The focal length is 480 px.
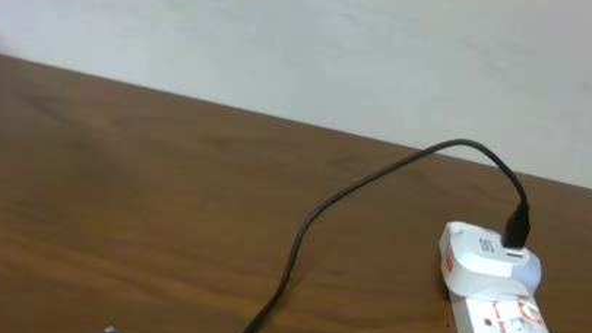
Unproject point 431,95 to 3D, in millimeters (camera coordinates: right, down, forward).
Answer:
(173, -90, 591)

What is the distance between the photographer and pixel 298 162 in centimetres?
52.9

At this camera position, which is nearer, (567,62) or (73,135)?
(73,135)

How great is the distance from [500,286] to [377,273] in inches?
3.90

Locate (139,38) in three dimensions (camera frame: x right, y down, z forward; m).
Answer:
(-0.186, -0.154, 0.615)

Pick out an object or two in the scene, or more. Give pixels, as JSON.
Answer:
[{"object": "cable", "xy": [290, 270]}]

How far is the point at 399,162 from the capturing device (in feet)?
1.841

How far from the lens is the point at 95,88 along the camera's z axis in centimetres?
61.1

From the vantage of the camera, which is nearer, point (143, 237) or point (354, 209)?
point (143, 237)

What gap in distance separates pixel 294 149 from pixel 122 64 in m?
0.252

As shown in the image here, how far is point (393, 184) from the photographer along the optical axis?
525mm

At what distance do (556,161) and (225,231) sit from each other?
460 mm

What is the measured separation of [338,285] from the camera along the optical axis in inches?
14.26

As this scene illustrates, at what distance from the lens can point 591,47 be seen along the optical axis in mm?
532

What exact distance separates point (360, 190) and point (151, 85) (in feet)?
1.030

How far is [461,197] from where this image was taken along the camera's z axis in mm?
529

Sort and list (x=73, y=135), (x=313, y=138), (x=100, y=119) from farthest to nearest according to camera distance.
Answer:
1. (x=313, y=138)
2. (x=100, y=119)
3. (x=73, y=135)

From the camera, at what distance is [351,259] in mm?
395
